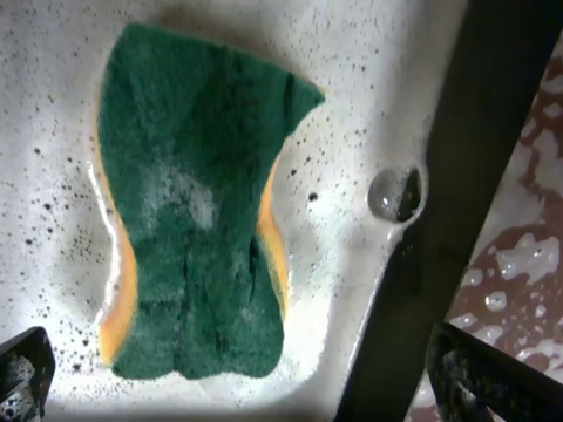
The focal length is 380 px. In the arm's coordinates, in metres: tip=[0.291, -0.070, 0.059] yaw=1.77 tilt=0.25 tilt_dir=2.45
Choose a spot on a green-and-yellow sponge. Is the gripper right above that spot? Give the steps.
Green-and-yellow sponge: pixel (195, 211)
Spot straight below the gripper: (219, 279)
Error right in the image ≈ -0.007 m
Error up in the image ≈ 0.024 m
Image right, in the arm's axes = (cos(yaw), sin(yaw)) = (cos(1.77), sin(1.77)) = (-0.198, 0.980)
Image up, in the arm's axes = (-sin(yaw), cos(yaw)) = (-0.980, -0.198)
Move = error right * image right + error up * image up = -0.007 * (-0.198, 0.980) + 0.024 * (-0.980, -0.198) = (-0.022, -0.012) m
Goal = tip + move = (0.291, -0.070) + (-0.022, -0.012) = (0.269, -0.082) m
Length of the move = sqrt((-0.022)^2 + (-0.012)^2) = 0.025 m
Lined up (within 0.02 m)? 0.025 >= 0.02, so no
